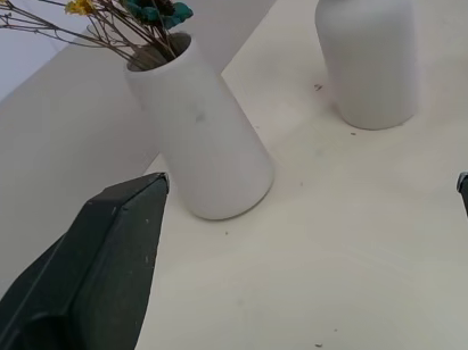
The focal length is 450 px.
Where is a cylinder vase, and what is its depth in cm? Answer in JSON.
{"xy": [203, 146], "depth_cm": 31.4}
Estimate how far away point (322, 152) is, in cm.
38.3
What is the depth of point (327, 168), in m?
0.369
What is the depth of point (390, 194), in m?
0.329
